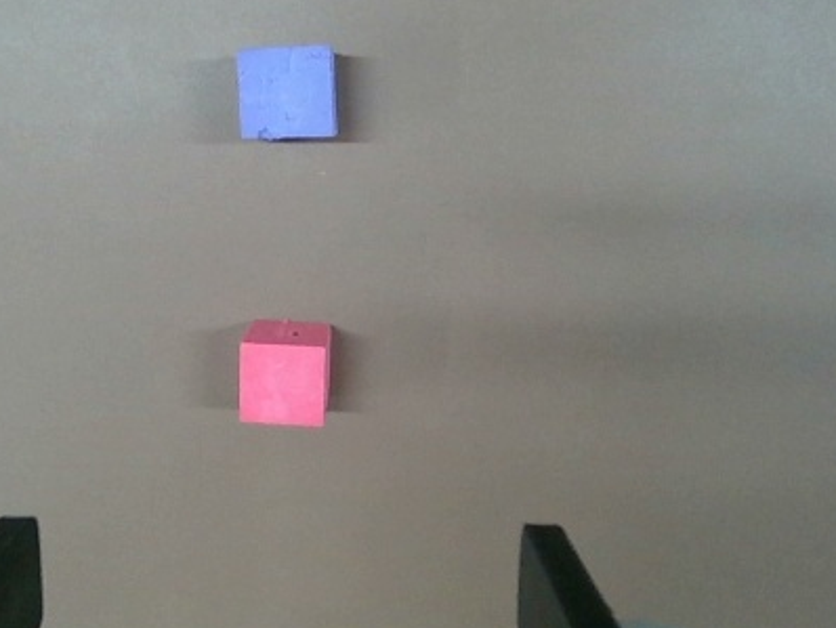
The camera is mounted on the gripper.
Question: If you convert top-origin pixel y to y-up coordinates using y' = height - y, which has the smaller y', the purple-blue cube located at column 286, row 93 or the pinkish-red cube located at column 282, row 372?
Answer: the pinkish-red cube

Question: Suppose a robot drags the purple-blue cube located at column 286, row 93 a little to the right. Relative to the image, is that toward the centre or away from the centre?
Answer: toward the centre

